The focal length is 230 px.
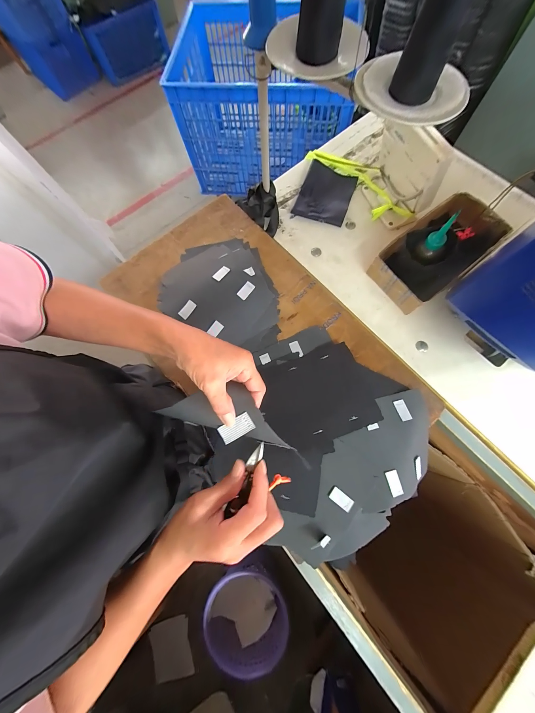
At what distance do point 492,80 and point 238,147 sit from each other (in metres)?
1.277

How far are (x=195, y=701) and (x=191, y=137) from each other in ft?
8.525

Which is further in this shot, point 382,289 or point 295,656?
point 295,656

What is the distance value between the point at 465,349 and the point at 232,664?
1.217 meters

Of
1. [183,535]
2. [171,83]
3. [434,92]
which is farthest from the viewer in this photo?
[171,83]

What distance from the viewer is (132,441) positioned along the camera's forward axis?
0.776 ft

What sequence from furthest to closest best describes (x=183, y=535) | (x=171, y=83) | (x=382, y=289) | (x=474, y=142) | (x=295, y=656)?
(x=474, y=142), (x=171, y=83), (x=295, y=656), (x=382, y=289), (x=183, y=535)

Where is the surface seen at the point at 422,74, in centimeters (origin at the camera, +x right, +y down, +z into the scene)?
(16.2, -29.3, 23.9)

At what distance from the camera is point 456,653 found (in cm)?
54.7

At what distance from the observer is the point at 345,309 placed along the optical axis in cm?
50.8

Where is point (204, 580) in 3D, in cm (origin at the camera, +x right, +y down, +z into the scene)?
(-29.8, 106.0, 108.6)

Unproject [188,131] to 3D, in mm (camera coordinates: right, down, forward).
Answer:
(-446, -1278, 1305)

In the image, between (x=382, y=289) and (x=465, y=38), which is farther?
(x=465, y=38)

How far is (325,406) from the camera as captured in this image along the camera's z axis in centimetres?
42.3

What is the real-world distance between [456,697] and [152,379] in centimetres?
91.2

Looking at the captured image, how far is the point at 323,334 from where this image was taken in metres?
0.492

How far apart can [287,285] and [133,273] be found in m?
0.389

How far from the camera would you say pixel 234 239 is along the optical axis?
569 mm

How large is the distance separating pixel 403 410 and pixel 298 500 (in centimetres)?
24.5

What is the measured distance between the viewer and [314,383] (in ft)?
1.454

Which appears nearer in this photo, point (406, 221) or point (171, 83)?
point (406, 221)

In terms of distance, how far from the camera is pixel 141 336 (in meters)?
0.242

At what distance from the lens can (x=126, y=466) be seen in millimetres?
220
